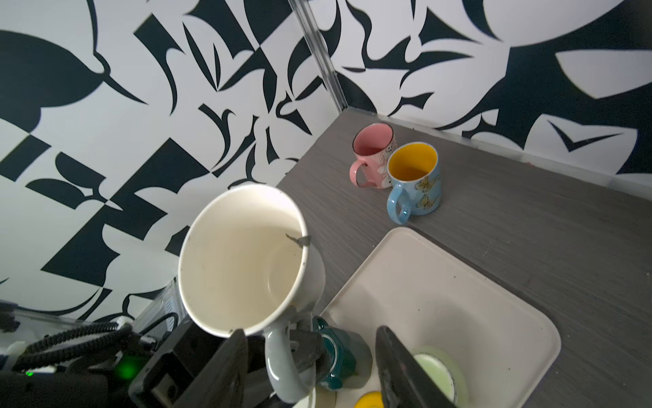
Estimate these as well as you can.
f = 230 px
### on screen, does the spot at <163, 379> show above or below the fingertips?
below

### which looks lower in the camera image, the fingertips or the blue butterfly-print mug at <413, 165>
the fingertips

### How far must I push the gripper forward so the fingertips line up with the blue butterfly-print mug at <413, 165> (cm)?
37.0 centimeters

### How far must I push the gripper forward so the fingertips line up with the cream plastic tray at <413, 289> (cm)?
24.2 centimeters

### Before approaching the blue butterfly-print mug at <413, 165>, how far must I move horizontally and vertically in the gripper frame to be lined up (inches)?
7.4 inches to the right, 1.7 inches down

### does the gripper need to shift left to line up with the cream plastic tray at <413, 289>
no

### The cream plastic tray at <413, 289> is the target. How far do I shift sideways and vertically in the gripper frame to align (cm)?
17.5 centimeters to the right, 21.9 centimeters down

